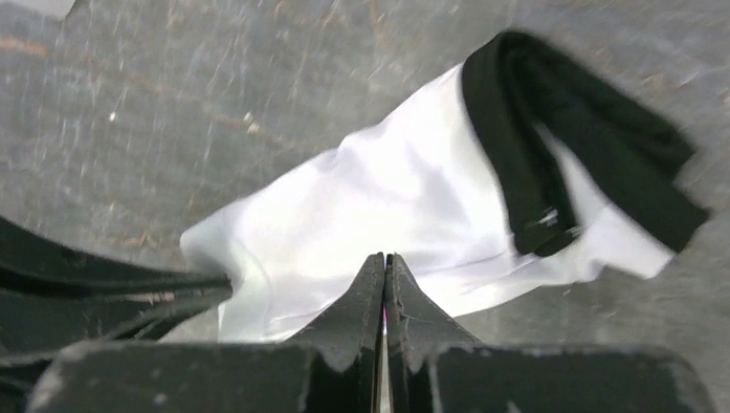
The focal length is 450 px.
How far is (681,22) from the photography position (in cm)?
17.2

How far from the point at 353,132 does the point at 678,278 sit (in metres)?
0.158

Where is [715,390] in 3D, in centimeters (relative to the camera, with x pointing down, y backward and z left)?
(7.3, -17.0, -13.9)

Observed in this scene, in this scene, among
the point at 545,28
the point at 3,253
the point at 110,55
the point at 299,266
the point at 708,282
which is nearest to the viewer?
the point at 3,253

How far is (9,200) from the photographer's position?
0.343 meters

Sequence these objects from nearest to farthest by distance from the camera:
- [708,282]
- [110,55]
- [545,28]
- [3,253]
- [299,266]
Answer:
[3,253] < [708,282] < [545,28] < [299,266] < [110,55]

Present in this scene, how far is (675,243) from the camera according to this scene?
0.164m

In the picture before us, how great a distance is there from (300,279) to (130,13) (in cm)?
20.4

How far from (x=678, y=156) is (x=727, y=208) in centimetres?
2.7

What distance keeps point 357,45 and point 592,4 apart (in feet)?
0.354

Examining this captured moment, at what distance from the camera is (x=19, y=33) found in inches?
13.09

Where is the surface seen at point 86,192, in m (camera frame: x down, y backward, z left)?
(-0.009, -0.310, 0.185)

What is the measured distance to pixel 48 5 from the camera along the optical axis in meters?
0.303

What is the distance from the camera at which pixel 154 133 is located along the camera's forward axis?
0.284 metres

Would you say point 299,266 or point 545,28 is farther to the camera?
point 299,266

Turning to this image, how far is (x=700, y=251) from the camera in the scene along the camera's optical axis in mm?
171

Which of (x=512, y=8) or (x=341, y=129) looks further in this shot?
(x=341, y=129)

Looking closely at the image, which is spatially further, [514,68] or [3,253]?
[514,68]

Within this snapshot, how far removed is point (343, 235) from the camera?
0.707 ft

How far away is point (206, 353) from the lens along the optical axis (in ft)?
0.114

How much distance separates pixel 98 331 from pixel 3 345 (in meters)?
0.036

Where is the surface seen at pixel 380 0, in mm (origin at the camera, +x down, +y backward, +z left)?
(-101, -223, -8)

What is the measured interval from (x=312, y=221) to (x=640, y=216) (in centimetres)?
14.0
